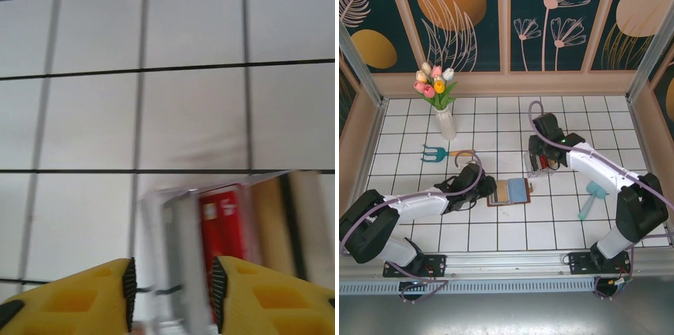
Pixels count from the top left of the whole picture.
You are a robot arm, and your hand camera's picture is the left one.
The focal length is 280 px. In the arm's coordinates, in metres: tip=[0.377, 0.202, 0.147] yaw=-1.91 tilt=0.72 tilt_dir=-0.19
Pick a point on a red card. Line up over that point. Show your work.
Red card: pixel (223, 230)
Spot straight below the gripper: (191, 256)
Gap right in the picture ≈ 0.020 m
Gap up in the picture ≈ 0.016 m
Picture right, in the arm's axes = (cos(yaw), sin(yaw)) = (cos(-1.91), sin(-1.91)) = (-0.333, -0.943)
Picture up, in the arm's axes = (-sin(yaw), cos(yaw)) = (0.943, -0.333)
Move = gap right × picture right + gap up × picture up = 0.020 × (-0.333, -0.943) + 0.016 × (0.943, -0.333) = (0.008, -0.024) m
Goal = tip + move = (0.377, 0.202) + (0.008, -0.024) = (0.385, 0.178) m
Length of the move = √(0.008² + (-0.024)²) = 0.025 m
Lined up before the move (within 0.02 m)? 0.025 ≥ 0.02, so no
